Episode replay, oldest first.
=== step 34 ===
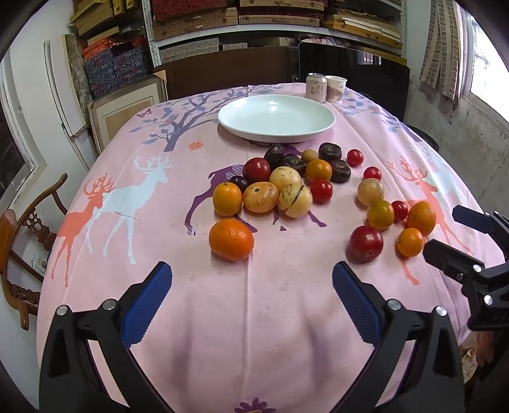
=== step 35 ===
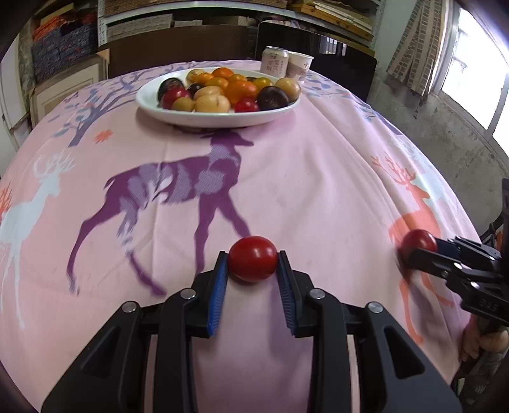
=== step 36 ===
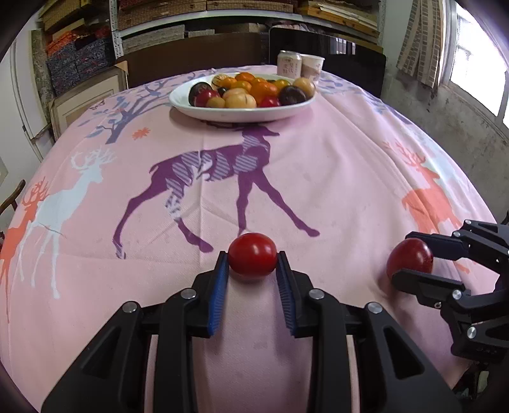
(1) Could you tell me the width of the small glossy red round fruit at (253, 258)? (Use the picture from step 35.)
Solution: 2.9 cm
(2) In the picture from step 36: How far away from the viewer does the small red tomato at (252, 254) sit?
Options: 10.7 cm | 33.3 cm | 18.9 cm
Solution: 10.7 cm
